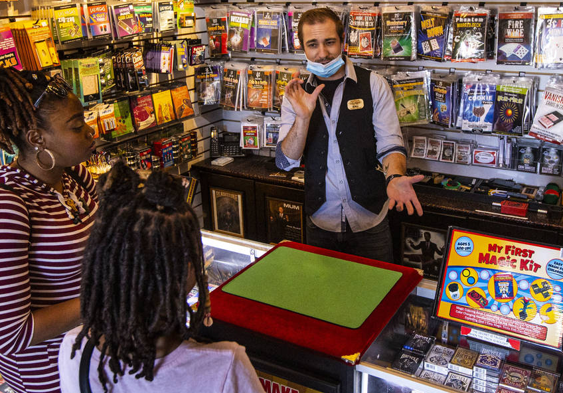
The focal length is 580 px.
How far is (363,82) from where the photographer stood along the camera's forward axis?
286 centimetres

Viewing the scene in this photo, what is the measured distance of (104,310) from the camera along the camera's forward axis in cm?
108

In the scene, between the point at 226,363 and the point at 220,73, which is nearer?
the point at 226,363

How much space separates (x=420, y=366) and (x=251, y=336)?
48cm

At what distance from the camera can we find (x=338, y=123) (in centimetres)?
282

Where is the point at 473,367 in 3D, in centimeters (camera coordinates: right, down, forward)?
(54, 48, 166)

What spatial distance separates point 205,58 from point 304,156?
216 cm

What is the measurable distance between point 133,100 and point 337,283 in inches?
99.5

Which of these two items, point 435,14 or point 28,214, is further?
point 435,14

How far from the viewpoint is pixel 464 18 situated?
142 inches

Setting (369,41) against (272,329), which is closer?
(272,329)

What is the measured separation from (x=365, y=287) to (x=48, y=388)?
1.02 metres

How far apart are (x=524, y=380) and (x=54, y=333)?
4.20 ft

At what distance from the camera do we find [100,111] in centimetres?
366

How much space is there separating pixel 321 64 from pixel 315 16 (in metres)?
0.22

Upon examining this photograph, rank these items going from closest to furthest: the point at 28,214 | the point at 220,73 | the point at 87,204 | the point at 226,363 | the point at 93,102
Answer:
the point at 226,363, the point at 28,214, the point at 87,204, the point at 93,102, the point at 220,73

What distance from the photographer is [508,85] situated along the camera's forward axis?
3623 mm

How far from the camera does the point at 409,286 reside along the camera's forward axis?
191 cm

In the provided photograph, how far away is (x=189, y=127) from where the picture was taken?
4.80 metres

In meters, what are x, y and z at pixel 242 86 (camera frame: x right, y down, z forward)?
(-0.30, -0.85, 4.49)

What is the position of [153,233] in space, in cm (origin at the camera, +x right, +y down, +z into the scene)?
(-23, 7, 104)

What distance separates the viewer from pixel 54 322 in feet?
5.08

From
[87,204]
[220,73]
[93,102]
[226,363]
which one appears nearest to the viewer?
[226,363]
